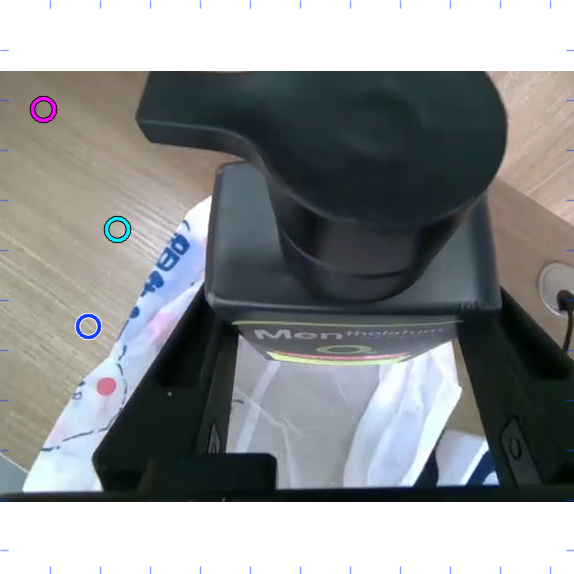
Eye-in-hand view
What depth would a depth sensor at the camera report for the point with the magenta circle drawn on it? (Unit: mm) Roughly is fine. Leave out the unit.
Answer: 386
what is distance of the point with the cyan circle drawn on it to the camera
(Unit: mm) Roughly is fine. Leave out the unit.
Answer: 363
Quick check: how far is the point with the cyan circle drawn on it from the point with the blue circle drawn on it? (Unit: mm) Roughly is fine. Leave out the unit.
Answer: 90
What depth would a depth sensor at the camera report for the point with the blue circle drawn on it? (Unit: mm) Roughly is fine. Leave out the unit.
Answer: 336
